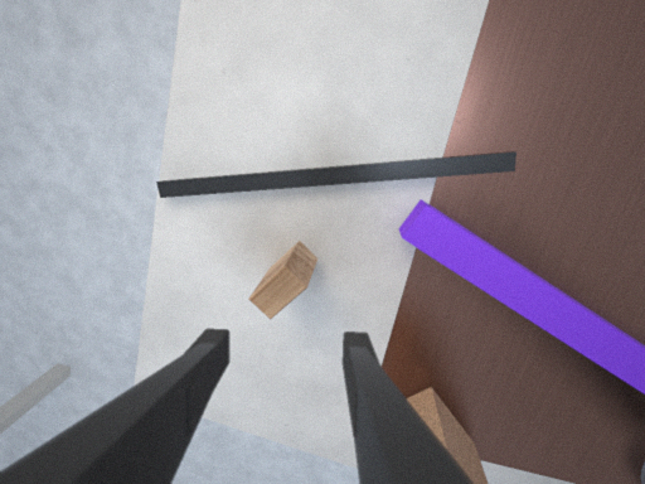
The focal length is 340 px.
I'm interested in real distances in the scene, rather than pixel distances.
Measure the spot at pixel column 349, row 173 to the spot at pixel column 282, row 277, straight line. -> 3.1 inches
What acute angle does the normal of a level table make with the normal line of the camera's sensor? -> 19 degrees
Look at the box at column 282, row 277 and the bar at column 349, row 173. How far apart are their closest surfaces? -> 1.5 inches
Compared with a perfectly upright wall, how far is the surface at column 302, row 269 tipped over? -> 0 degrees
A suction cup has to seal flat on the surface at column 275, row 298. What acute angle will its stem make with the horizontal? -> 90 degrees
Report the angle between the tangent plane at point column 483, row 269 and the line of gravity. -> 90 degrees
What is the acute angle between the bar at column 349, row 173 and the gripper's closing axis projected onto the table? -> 7 degrees
